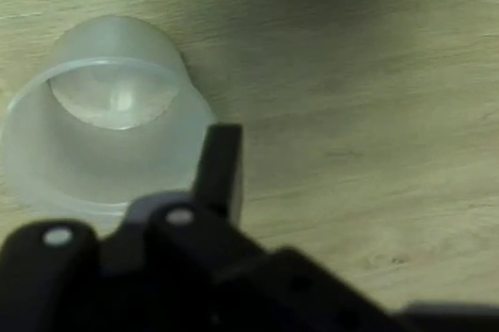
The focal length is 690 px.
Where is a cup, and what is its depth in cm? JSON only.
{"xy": [108, 119], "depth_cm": 45.5}
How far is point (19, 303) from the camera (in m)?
0.094
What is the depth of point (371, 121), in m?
0.499
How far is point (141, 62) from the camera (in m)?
0.379
